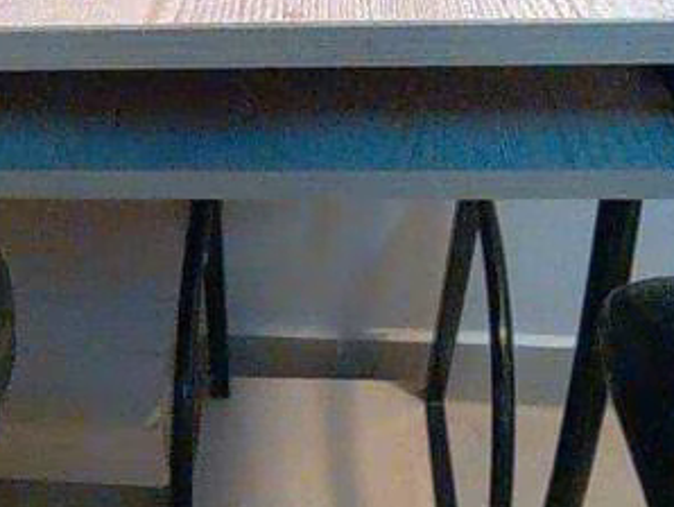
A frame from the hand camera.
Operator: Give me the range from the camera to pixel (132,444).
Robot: 64.4 centimetres
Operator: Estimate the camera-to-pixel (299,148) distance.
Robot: 32.5 centimetres
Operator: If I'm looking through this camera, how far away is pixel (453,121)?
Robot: 33.7 centimetres
